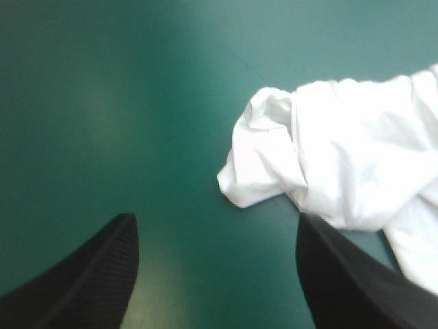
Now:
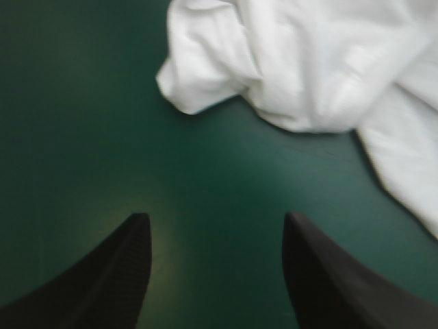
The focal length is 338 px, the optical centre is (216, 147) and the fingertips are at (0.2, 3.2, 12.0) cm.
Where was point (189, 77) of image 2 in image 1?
[245, 179]
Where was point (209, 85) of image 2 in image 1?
[261, 186]
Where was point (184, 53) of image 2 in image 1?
[242, 160]
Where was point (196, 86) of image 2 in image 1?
[250, 186]
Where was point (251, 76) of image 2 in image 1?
[297, 182]
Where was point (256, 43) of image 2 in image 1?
[303, 158]
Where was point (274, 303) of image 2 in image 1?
out of view
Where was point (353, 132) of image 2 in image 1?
[381, 232]
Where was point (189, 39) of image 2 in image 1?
[247, 150]
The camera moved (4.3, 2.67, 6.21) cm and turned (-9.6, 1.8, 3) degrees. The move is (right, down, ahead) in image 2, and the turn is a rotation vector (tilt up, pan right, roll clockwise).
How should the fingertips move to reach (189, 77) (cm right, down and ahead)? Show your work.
Same point in image 1: (245, 179)
Lens distortion: small
Corrected for the turn = (245, 179) rotated by (9.6, -1.8, -3) degrees = (234, 121)
Shift in x = 234 - 189 = 45 px
Pixels from centre = 234 - 216 = 18 px
Depth = (focal length * move right - pixels from centre * move ahead) / shift = (338 * 4.3 - 18 * 6.21) / 45 = (1453.4 - 111.78) / 45 = 1341.62 / 45 = 29.8 cm
Right of the camera = (x - centre x) * depth / focal length = (189 - 216) * 29.8 / 338 = -2.4 cm
Down from the camera = (y - centre y) * depth / focal length = (77 - 147) * 29.8 / 338 = -6.2 cm
Offset = (right, down, depth) - fingertips = (-2.4, -6.2, 29.8) - (0.2, 3.2, 12.0) = (-2.6, -9.4, 17.8) cm
Between the fingers? no
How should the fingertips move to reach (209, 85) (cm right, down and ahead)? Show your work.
Same point in image 1: (261, 186)
Lens distortion: small
Corrected for the turn = (261, 186) rotated by (9.6, -1.8, -3) degrees = (251, 127)
Shift in x = 251 - 209 = 42 px
Pixels from centre = 251 - 216 = 35 px
Depth = (focal length * move right - pixels from centre * move ahead) / shift = (338 * 4.3 - 35 * 6.21) / 42 = (1453.4 - 217.35) / 42 = 1236.05 / 42 = 29.4 cm
Right of the camera = (x - centre x) * depth / focal length = (209 - 216) * 29.4 / 338 = -0.6 cm
Down from the camera = (y - centre y) * depth / focal length = (85 - 147) * 29.4 / 338 = -5.4 cm
Offset = (right, down, depth) - fingertips = (-0.6, -5.4, 29.4) - (0.2, 3.2, 12.0) = (-0.8, -8.6, 17.4) cm
Between the fingers? no
